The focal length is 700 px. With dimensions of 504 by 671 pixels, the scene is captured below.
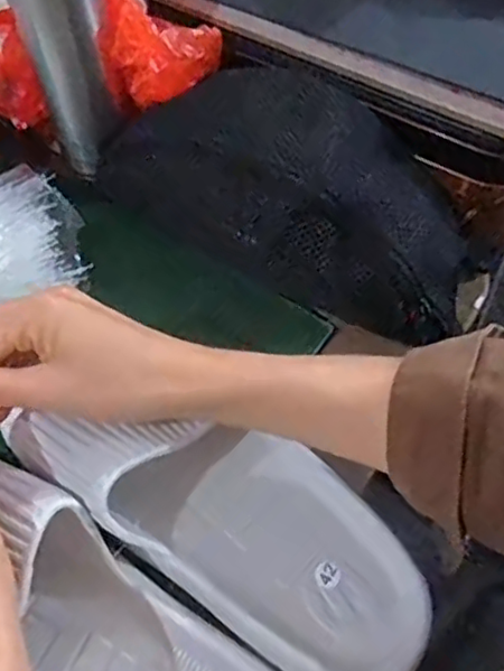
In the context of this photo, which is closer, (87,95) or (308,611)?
(308,611)

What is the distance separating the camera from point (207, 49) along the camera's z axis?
487 millimetres

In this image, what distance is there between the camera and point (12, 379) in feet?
1.104

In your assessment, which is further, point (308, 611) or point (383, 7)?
point (383, 7)

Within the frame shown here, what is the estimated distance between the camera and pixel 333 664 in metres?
0.345

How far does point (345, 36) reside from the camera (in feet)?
1.735

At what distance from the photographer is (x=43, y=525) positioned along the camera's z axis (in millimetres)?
334

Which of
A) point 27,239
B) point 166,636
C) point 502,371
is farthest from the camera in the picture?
point 27,239

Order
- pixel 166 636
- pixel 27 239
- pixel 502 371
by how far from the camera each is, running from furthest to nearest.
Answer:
pixel 27 239, pixel 166 636, pixel 502 371

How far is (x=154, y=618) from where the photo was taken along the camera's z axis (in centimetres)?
35.7

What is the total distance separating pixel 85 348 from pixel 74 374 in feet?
0.043

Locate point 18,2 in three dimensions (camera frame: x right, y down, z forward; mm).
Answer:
(-152, -217, 437)

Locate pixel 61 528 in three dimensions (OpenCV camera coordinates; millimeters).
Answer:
(-98, 97, 372)

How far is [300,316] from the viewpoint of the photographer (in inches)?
18.56

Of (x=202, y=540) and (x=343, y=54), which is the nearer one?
(x=202, y=540)

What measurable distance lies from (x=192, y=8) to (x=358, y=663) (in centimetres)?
45.1

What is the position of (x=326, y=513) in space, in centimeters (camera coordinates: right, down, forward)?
(4.0, 9.4, 38.7)

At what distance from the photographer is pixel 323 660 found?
1.135ft

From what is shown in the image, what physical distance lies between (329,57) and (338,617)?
1.153ft

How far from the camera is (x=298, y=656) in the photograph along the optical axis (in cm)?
34.2

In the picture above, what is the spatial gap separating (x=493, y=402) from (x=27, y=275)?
0.302 metres

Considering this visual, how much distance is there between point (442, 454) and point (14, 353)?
0.688ft

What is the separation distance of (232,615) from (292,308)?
7.71 inches
